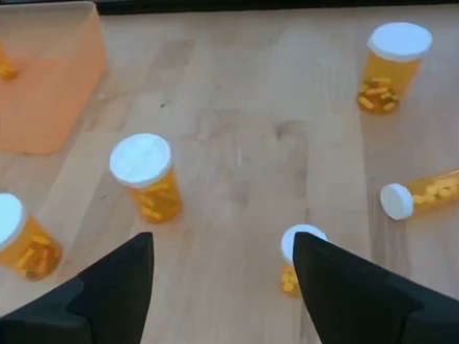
Prompt: If paint floods the photo upward from the bottom, does the medicine bottle at (1, 234) stay clear of it longer than the white cap at (401, 41)?
Response: no

Prompt: Does nudging the white cap at (401, 41) toward the right edge of the picture mean closing in on the medicine bottle at (1, 234) sideways?
Response: no

Prompt: If the gripper closed right now aiming at the white cap at (401, 41), on which side of the white cap at (401, 41), from the camera's view, would the gripper close, right or left?
Response: left

Prompt: If this photo were printed as a transparency, would the medicine bottle at (1, 234) appear on the right or left when viewed face-down?
Response: right

